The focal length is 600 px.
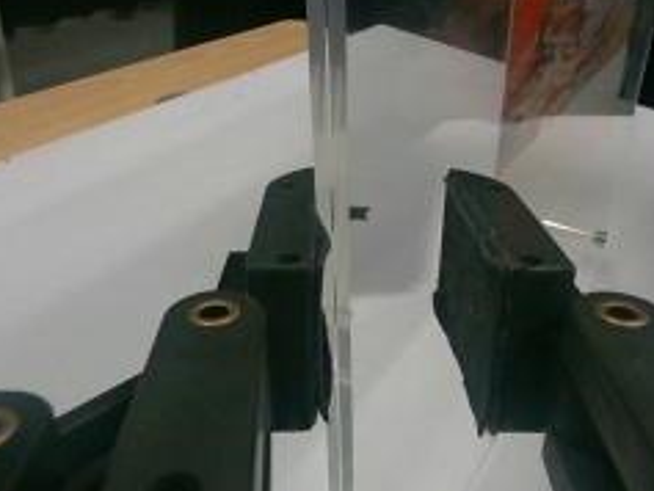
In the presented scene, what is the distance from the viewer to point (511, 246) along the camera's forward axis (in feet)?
0.269

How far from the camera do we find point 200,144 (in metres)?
0.357

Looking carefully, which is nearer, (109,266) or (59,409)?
(59,409)

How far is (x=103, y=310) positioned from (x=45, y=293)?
1.00 inches

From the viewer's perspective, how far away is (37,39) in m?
2.087

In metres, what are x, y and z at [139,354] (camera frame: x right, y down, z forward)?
(-0.068, 0.040, 0.221)

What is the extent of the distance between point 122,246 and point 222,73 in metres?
0.268

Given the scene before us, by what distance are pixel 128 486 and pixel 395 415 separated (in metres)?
0.170

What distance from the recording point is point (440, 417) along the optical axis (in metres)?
0.212

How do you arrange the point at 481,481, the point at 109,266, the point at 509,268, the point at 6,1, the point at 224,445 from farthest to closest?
1. the point at 6,1
2. the point at 109,266
3. the point at 481,481
4. the point at 509,268
5. the point at 224,445

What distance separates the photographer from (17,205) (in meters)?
0.286

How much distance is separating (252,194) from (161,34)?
7.176 ft

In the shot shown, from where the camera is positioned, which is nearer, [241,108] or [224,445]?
[224,445]

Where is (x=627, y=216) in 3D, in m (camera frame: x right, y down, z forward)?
(0.182, -0.017, 0.354)

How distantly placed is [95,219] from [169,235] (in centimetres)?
3.7

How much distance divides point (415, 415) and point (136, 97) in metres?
0.330

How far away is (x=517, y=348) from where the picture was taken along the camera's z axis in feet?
0.262

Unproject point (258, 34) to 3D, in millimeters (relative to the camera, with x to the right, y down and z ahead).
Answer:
(-68, -209, 597)

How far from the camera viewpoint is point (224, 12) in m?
1.367

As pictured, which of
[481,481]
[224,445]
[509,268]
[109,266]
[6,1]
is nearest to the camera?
[224,445]

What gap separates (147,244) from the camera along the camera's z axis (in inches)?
10.83

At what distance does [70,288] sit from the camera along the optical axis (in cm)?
24.6
